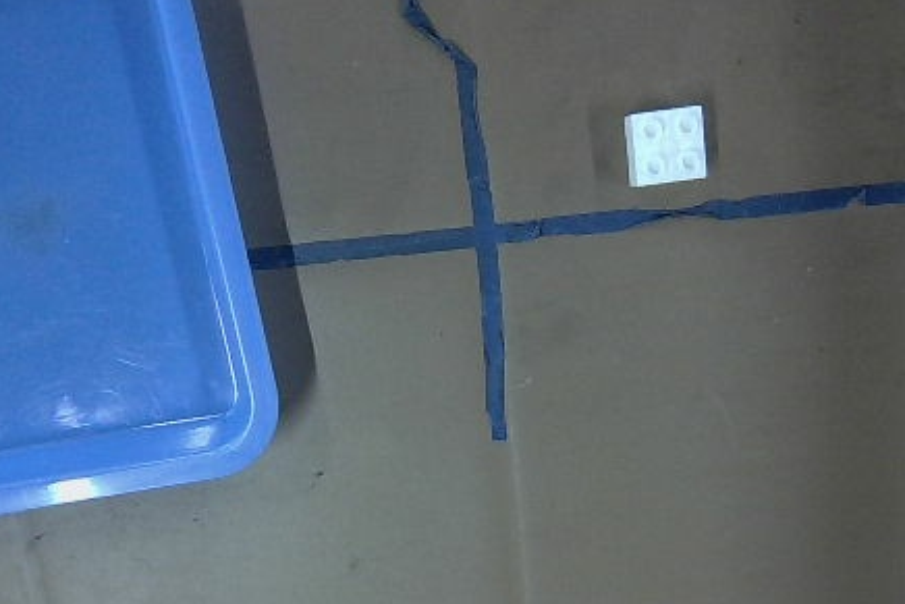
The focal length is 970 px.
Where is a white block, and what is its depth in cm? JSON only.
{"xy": [667, 140], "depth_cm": 43.2}
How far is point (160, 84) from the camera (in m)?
0.44
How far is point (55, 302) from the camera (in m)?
0.46
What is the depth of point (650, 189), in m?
0.45
